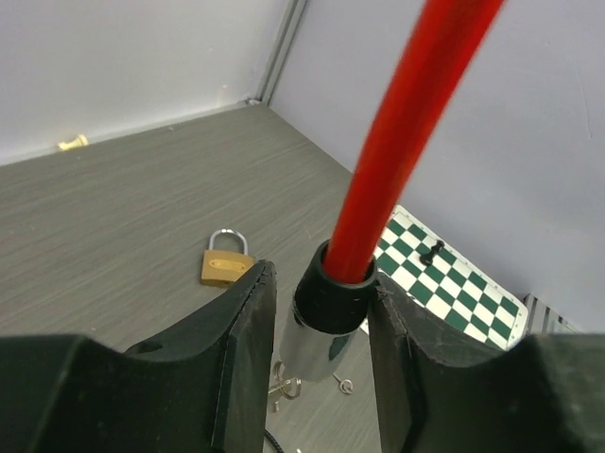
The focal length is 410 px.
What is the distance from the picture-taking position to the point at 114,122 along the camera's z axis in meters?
0.684

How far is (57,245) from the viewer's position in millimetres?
502

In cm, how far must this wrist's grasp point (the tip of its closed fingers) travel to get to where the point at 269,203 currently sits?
56.1

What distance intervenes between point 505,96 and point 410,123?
729 mm

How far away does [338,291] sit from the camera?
0.371 feet

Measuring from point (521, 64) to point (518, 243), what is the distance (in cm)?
33.1

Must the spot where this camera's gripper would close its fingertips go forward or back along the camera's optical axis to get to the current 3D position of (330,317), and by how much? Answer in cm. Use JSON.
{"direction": "back", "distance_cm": 3.1}

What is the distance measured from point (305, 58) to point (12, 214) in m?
0.623

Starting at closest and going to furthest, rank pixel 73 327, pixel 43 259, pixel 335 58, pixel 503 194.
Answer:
pixel 73 327
pixel 43 259
pixel 503 194
pixel 335 58

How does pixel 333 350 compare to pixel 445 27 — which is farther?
pixel 333 350

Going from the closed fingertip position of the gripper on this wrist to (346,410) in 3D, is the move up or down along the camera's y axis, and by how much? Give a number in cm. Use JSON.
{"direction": "down", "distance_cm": 20.2}

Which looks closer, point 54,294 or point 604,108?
point 54,294

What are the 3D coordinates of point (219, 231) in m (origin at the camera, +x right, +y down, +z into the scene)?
(-0.119, 0.008, 0.606)

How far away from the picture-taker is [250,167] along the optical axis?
0.754 m

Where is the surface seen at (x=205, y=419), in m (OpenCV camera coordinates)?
(-0.014, 0.029, 0.062)

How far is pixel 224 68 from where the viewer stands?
815 millimetres

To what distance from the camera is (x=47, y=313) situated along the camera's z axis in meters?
0.442

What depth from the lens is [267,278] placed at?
0.128 metres

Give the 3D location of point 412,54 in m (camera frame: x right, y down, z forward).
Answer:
(0.020, -0.031, 0.073)

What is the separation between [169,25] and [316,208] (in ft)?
1.231

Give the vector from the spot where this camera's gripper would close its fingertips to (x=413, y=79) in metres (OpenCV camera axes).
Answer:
(0.013, -0.046, -0.075)

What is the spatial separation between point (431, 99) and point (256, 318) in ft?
0.208

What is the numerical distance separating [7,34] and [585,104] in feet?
2.645

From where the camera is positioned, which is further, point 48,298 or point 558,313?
point 558,313

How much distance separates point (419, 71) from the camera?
0.073 meters

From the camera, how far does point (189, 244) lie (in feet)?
1.888

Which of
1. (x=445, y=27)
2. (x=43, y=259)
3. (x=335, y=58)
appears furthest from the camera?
(x=335, y=58)
